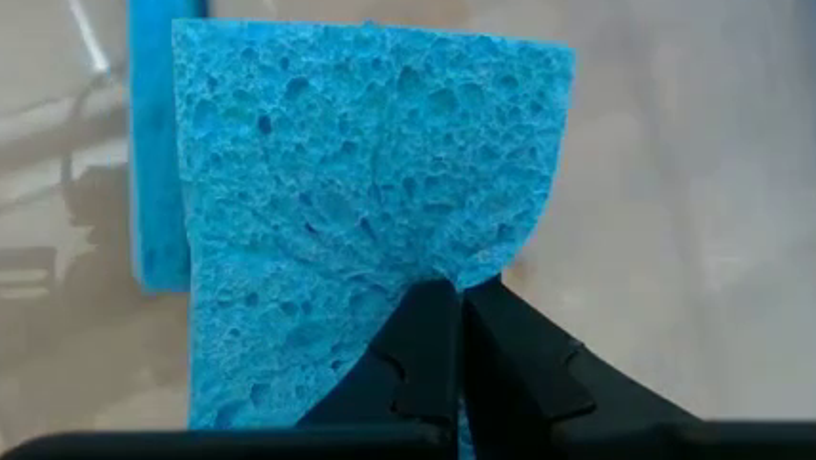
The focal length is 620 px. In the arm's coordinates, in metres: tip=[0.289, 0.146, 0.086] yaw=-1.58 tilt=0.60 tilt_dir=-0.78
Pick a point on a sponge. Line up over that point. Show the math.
Sponge: at (357, 207)
Going straight down, the gripper lands at: (296, 262)
Offset right in the picture ~ -0.018 m (measured in the arm's xy plane; from this camera angle, the point appears right of the landing spot)
Offset up in the picture ~ 0.015 m
Picture right, in the arm's axes = (cos(yaw), sin(yaw)) = (cos(-1.58), sin(-1.58)) = (-0.009, -1.000)
Picture up, in the arm's axes = (-sin(yaw), cos(yaw)) = (1.000, -0.009)
Move = offset right * picture right + offset up * picture up = -0.018 * (-0.009, -1.000) + 0.015 * (1.000, -0.009) = (0.015, 0.018) m
New position = tip + move = (0.289, 0.146) + (0.015, 0.018) = (0.304, 0.164) m
Length of the move = sqrt(0.015**2 + 0.018**2) = 0.023 m
Lined up before moving (within 0.02 m)? 0.023 >= 0.02, so no
